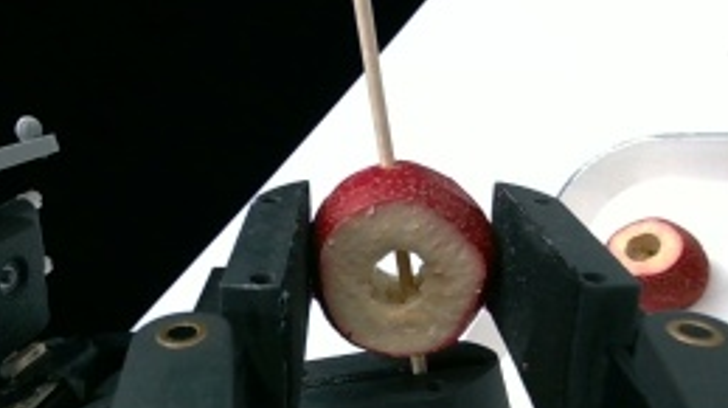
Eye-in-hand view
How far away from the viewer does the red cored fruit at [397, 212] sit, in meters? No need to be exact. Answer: 0.08 m, roughly.
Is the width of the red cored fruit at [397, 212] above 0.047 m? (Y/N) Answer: N
